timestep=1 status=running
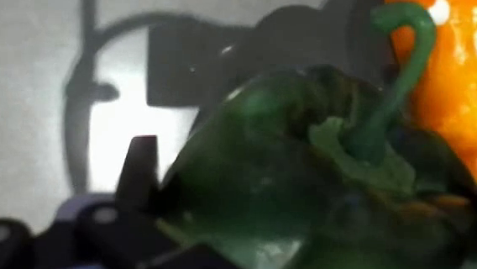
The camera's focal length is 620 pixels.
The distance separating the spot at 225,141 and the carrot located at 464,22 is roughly 9.3 centimetres.
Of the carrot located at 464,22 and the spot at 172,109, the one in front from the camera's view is the carrot located at 464,22.
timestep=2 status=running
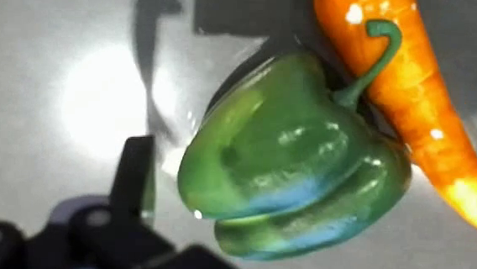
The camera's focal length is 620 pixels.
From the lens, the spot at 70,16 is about 29.0 centimetres away.
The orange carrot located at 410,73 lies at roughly 25.0 centimetres from the camera.
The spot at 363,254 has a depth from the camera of 32.3 centimetres.
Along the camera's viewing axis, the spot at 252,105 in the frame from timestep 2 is 23.9 centimetres out.
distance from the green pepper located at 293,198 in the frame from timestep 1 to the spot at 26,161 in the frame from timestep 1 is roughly 14.0 centimetres
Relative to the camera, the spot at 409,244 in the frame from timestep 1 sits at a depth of 13.4 centimetres.
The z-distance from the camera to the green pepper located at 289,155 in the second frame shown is 22.8 centimetres.
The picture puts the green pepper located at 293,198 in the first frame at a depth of 13.5 centimetres.
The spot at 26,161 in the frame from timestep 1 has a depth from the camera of 23.8 centimetres.
